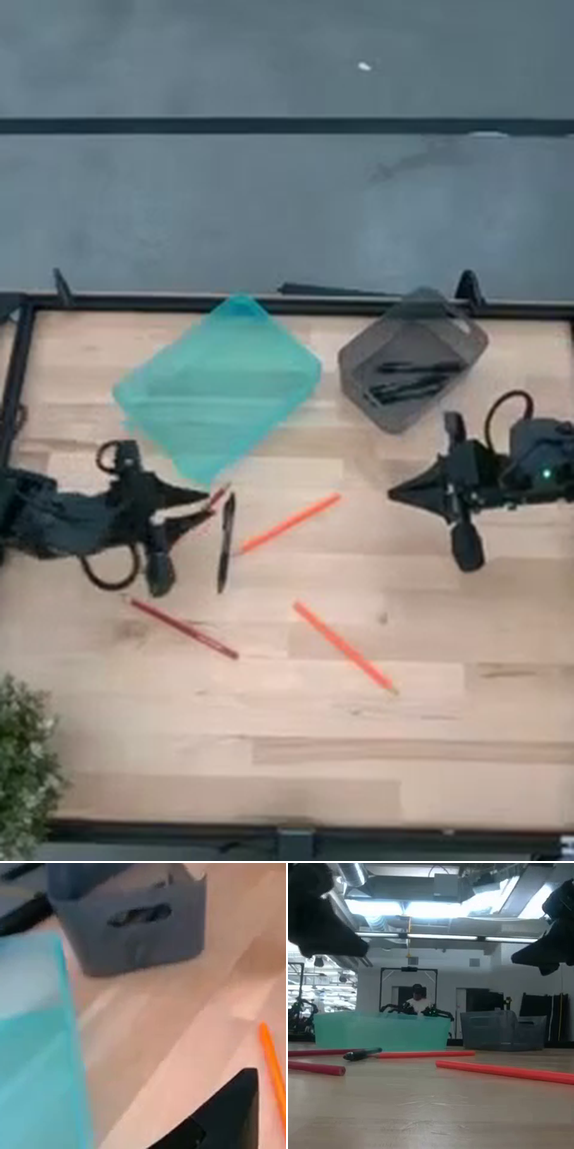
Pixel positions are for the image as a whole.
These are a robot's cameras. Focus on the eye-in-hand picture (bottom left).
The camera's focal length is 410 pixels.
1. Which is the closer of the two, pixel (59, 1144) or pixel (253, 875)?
pixel (59, 1144)
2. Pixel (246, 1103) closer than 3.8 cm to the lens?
nope
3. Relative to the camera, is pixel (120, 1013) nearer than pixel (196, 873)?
yep
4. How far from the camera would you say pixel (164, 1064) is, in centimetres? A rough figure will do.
32 cm
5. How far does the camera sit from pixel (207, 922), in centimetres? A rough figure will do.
47 cm
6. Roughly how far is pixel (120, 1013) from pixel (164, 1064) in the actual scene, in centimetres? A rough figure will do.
7 cm
